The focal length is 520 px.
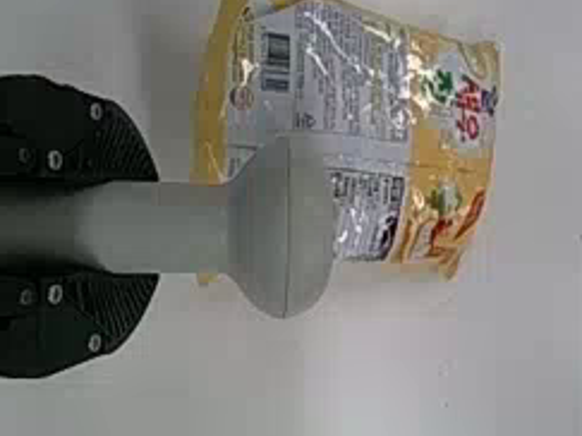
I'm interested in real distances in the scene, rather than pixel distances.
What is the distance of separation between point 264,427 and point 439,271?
18.1 centimetres

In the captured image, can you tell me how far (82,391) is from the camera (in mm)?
299

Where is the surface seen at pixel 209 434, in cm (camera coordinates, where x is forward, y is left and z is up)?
(33.5, 5.2, -14.0)

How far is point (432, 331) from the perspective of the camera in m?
0.420

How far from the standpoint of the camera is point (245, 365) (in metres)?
0.345

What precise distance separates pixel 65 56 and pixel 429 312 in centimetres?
31.6

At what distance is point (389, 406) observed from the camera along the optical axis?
402 mm

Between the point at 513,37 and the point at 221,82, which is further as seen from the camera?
the point at 513,37

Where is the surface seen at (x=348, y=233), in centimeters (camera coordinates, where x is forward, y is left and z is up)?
(29.9, -3.3, -0.9)

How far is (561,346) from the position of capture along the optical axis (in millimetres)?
501

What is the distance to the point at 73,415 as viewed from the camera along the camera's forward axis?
29.8 centimetres

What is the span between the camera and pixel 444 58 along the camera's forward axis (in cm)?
33.4

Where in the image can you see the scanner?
(279,226)

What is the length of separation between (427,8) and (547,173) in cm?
19.9

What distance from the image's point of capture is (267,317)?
350 millimetres

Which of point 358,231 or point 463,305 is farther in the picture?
point 463,305

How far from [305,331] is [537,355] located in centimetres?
26.2

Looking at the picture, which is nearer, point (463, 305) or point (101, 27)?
point (101, 27)
